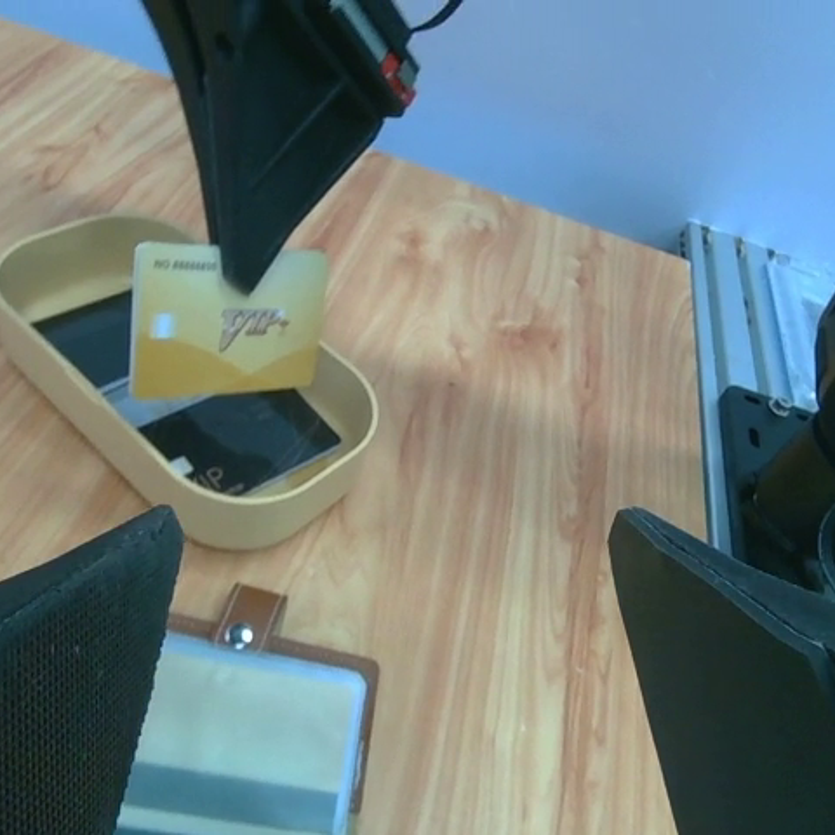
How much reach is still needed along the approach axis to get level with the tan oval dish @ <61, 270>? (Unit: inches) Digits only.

8.5

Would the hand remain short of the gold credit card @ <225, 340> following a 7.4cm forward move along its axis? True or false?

True

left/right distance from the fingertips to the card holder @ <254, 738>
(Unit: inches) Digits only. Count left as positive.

+1.9

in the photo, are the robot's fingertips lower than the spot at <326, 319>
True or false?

True

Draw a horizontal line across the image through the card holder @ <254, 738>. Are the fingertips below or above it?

Above

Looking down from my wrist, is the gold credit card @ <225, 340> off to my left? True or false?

True

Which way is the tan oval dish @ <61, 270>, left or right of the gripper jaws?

left

